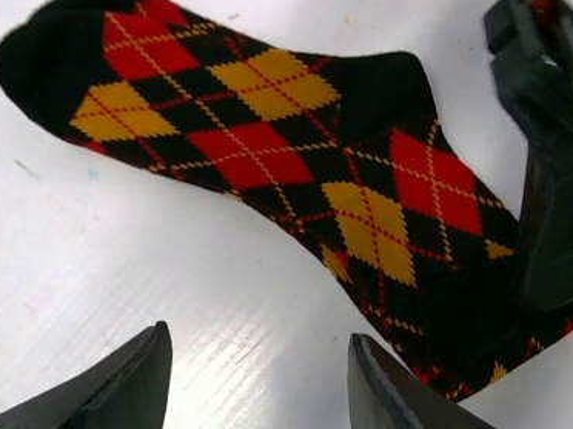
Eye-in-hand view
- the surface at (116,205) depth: 287 millimetres
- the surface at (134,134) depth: 281 millimetres
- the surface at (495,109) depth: 287 millimetres
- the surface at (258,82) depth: 285 millimetres
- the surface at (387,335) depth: 260 millimetres
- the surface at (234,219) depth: 281 millimetres
